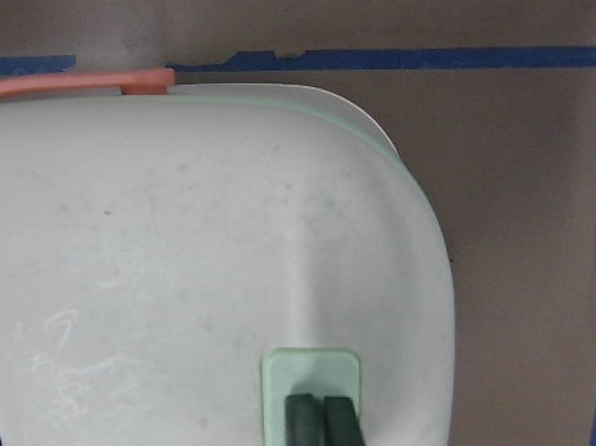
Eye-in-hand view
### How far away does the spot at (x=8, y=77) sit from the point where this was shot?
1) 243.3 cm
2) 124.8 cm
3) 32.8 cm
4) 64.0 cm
3

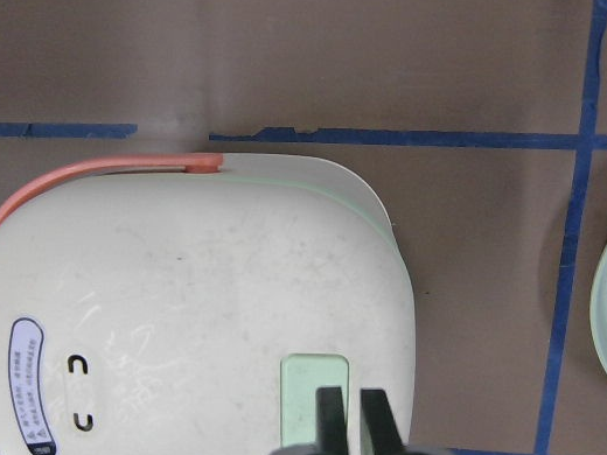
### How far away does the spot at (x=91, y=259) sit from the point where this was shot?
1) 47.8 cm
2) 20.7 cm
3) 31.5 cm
2

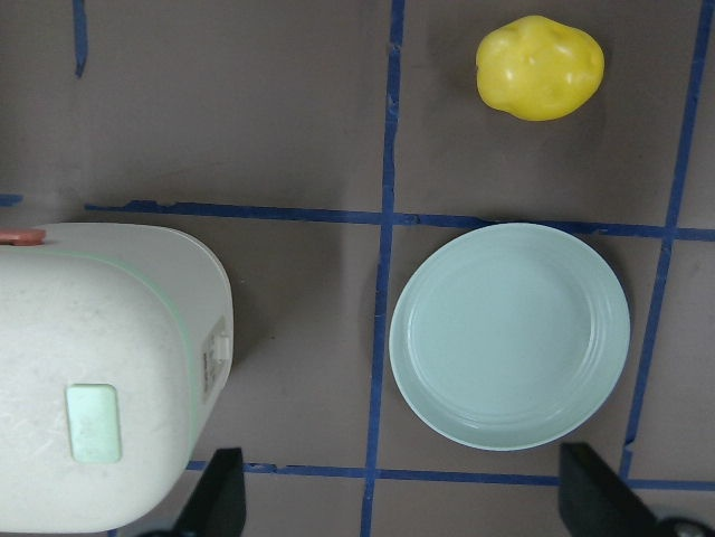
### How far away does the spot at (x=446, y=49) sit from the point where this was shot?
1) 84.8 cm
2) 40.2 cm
2

